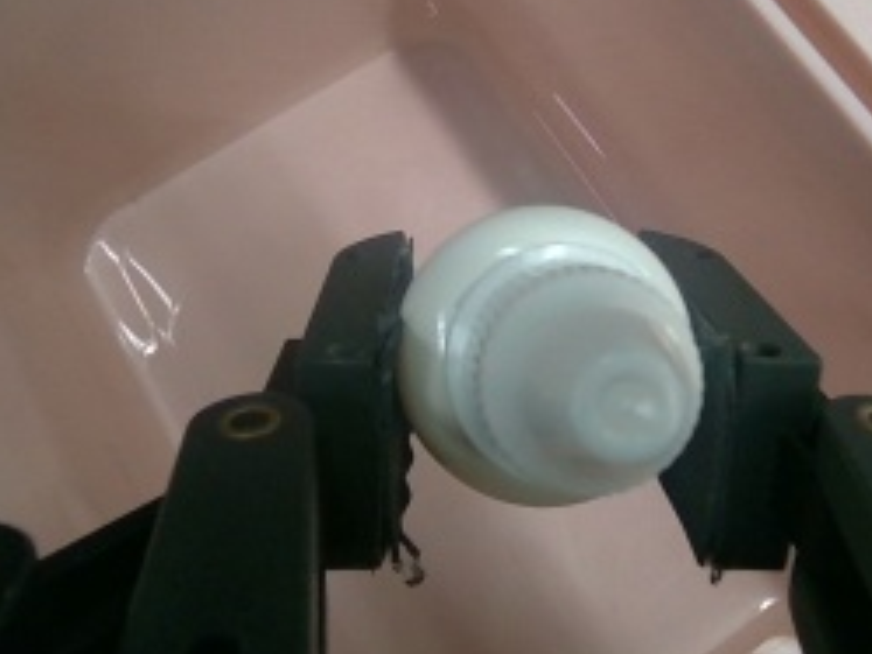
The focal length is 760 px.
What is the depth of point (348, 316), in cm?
8.3
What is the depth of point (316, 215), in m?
0.24
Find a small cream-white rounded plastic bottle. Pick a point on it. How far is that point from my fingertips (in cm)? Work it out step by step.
Where the fingertips would meet: at (517, 295), depth ≈ 11.2 cm
Small cream-white rounded plastic bottle: at (548, 361), depth ≈ 7.5 cm
Ahead = object depth − fingertip depth = 7.5 − 11.2 = -3.7 cm
Right of the fingertips ≈ 0.0 cm
Down from the fingertips ≈ 0.4 cm
Straight-line distance = √(ahead² + right² + down²) = √((-3.7)² + 0.0² + 0.4²) = 3.7 cm
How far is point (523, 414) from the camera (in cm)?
7.5
